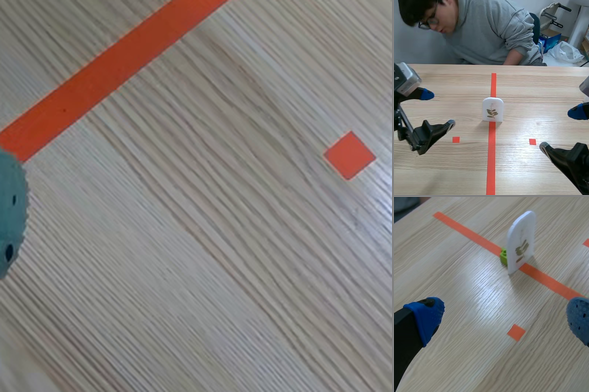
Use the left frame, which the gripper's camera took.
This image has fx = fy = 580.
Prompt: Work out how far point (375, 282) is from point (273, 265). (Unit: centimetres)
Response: 5 centimeters

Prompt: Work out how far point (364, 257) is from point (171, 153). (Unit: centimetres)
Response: 11 centimeters

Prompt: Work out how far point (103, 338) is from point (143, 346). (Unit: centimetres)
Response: 2 centimeters

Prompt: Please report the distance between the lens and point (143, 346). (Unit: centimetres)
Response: 28 centimeters

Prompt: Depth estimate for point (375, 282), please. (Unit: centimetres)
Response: 28 centimeters

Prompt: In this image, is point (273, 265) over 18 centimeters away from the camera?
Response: yes

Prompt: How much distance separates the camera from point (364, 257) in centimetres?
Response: 28 centimeters

